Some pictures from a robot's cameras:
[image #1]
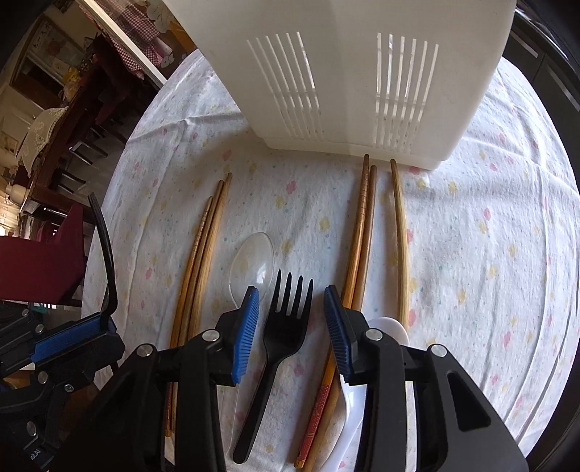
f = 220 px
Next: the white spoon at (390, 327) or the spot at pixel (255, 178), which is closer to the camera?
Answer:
the white spoon at (390, 327)
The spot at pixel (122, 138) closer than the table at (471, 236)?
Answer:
no
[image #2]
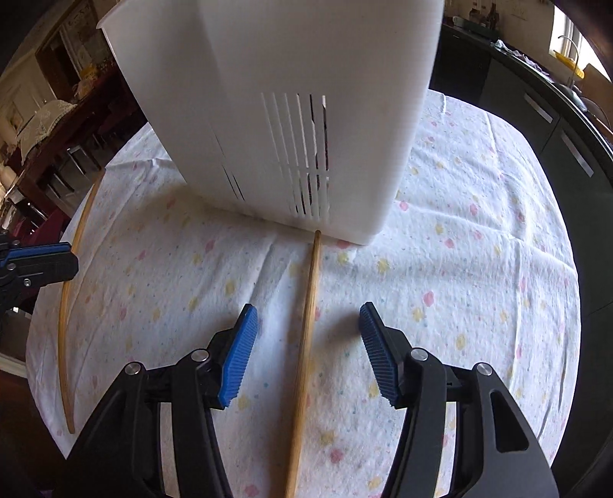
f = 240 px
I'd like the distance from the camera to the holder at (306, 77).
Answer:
~0.058 m
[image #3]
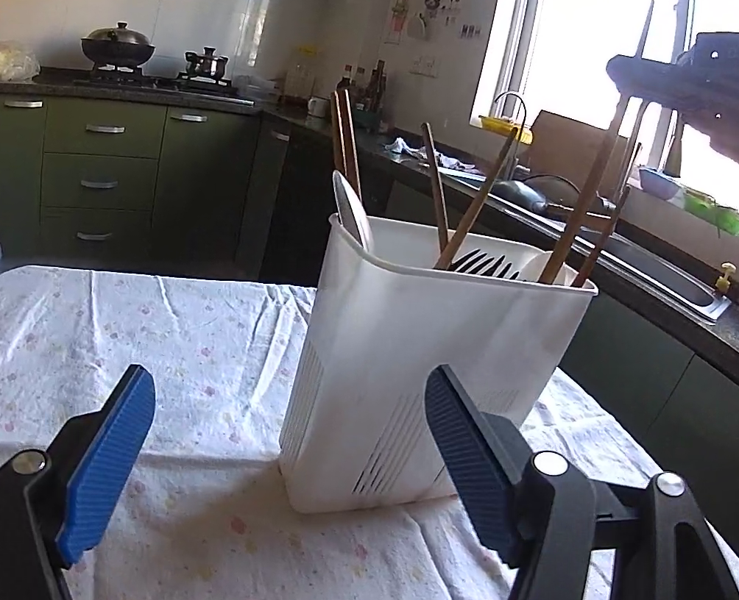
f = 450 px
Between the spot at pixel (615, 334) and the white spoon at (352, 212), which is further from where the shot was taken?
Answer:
the spot at pixel (615, 334)
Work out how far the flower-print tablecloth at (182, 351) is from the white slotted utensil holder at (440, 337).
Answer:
~0.228 m
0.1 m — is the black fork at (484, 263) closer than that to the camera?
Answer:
no
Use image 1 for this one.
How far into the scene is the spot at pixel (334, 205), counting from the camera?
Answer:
~0.138 m
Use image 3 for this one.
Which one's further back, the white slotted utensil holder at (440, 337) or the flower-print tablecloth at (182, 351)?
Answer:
the flower-print tablecloth
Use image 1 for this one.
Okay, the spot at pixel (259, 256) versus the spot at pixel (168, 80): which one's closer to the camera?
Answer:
the spot at pixel (259, 256)
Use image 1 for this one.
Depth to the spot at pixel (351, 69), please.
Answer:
~0.072 m
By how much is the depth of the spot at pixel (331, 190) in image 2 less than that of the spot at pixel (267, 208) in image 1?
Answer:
0.045 m
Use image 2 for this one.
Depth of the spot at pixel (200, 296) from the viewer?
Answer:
~0.138 m
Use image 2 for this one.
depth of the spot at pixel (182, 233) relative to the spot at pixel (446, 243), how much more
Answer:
~0.024 m
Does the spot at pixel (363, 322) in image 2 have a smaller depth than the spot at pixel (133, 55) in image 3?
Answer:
yes
